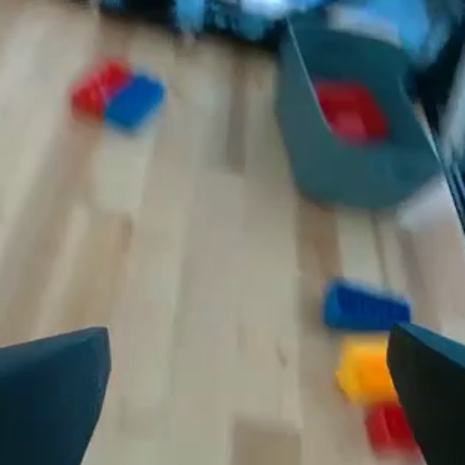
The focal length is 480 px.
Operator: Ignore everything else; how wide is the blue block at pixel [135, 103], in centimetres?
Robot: 3.3 cm
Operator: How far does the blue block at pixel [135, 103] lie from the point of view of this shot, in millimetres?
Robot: Approximately 432 mm.
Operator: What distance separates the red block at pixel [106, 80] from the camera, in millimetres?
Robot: The camera is 436 mm from the red block at pixel [106, 80].
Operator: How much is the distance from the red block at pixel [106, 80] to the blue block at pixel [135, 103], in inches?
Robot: Around 1.4 in.
